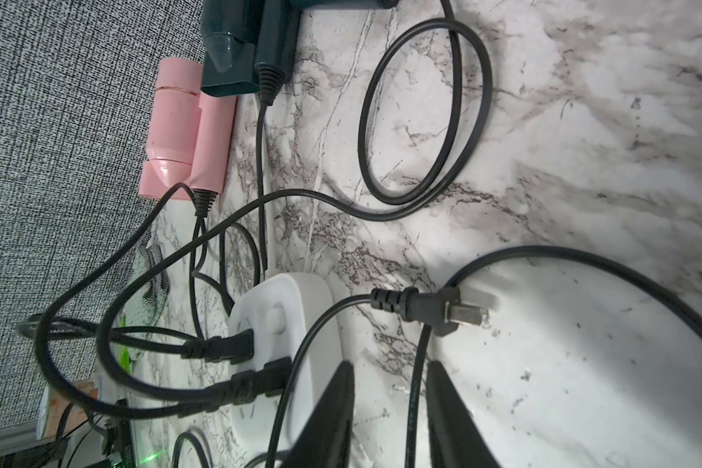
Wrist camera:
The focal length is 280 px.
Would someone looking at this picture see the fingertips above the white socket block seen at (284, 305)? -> No.
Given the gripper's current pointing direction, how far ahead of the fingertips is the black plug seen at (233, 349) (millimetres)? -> Approximately 71 mm.
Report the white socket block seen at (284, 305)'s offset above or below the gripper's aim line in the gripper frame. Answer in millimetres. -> Move 42 mm down.
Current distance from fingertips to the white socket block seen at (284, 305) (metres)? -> 0.115 m, roughly.
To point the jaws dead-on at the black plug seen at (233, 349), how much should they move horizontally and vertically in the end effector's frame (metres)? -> The gripper should go 0.107 m left and 0.070 m down.
